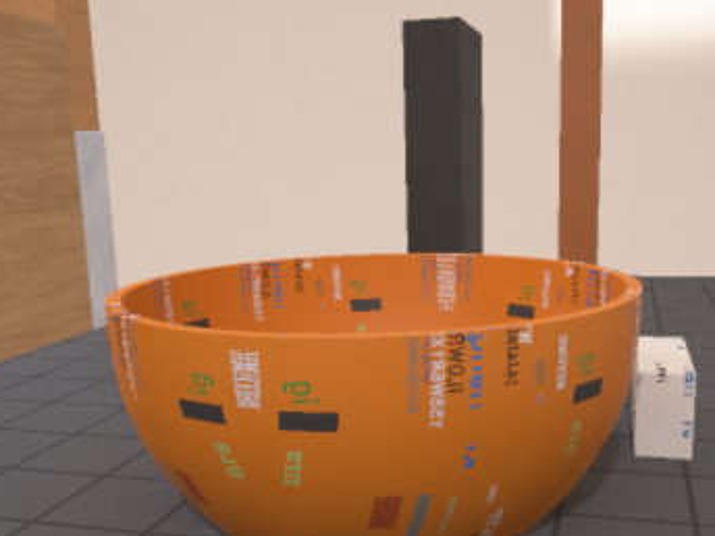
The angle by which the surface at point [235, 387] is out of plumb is 5°.
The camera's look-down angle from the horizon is 7°.
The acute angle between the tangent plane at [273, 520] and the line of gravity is 31°.
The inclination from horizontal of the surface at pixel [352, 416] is 83°.
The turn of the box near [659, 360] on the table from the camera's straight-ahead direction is 17°.
